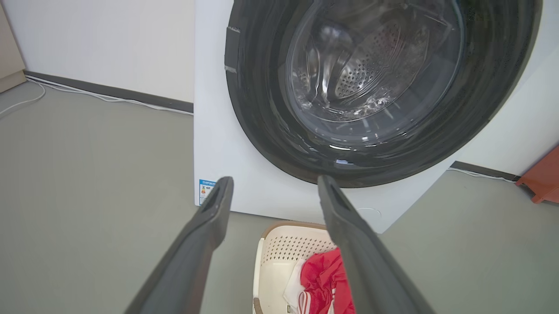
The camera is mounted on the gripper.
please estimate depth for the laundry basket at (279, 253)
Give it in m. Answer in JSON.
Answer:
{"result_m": 0.538}
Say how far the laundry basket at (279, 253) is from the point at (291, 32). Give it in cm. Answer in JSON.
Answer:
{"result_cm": 49.5}
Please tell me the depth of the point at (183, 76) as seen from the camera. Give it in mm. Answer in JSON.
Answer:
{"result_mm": 967}
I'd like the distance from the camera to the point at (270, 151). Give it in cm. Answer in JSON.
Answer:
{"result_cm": 44.4}
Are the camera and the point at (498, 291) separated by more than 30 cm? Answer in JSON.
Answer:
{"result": true}
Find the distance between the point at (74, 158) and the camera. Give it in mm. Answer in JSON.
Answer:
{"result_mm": 672}
